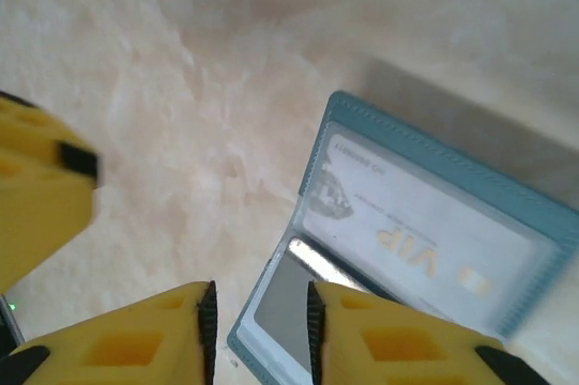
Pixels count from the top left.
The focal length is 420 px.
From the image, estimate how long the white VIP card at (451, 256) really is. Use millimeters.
91mm
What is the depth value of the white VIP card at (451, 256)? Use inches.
6.3in
